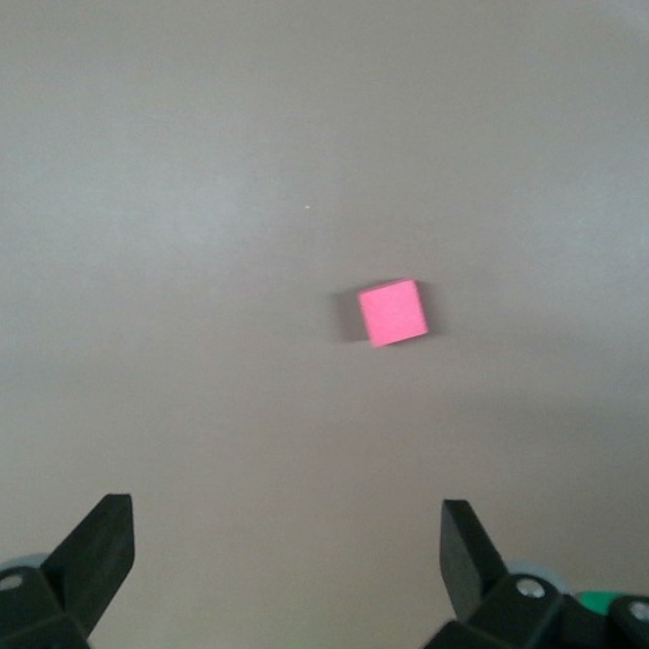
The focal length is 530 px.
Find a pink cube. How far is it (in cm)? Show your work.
Position in the image: (392, 311)
Edges: (365, 320), (421, 304)
Size in pixels = √((421 - 365)² + (320 - 304)²) = 58 px
True size ≈ 6.1 cm
Distance = focal length × true size / size in pixels = 530 × 6.1 / 58 = 55.7 cm
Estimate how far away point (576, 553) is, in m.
0.635
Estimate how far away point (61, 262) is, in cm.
63.6
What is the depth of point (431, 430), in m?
0.629
